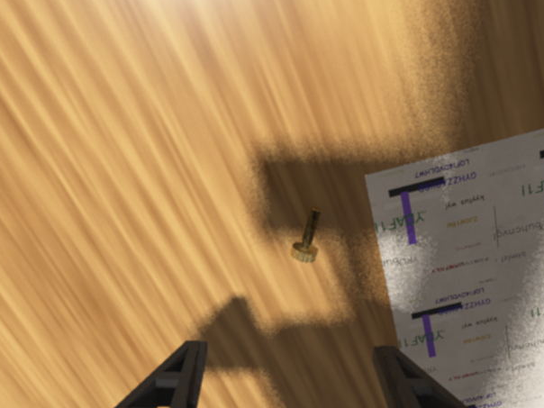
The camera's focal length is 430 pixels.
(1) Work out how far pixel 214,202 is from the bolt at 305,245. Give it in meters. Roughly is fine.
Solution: 0.04
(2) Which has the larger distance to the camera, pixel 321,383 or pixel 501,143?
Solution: pixel 321,383
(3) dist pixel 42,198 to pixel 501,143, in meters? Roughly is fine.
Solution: 0.20
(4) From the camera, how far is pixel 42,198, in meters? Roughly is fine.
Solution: 0.19
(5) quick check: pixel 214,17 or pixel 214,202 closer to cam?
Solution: pixel 214,17
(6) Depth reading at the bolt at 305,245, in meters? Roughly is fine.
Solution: 0.19
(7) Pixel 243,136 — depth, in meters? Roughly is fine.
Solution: 0.18
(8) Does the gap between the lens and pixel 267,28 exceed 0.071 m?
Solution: yes
